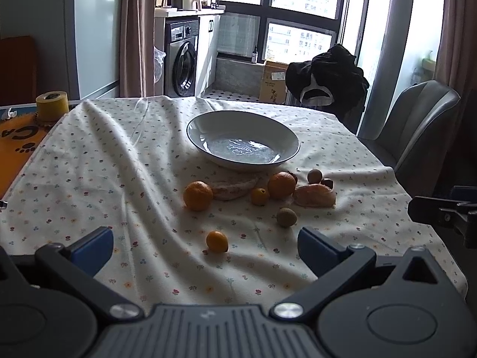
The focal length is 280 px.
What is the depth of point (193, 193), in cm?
36.1
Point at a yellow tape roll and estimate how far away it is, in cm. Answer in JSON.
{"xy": [52, 105], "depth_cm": 55.8}
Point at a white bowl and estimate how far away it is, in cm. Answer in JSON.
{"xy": [240, 141], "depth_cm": 53.5}
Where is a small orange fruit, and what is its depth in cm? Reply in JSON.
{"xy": [198, 197], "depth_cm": 36.0}
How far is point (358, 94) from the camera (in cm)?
122.9
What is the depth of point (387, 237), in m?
0.34
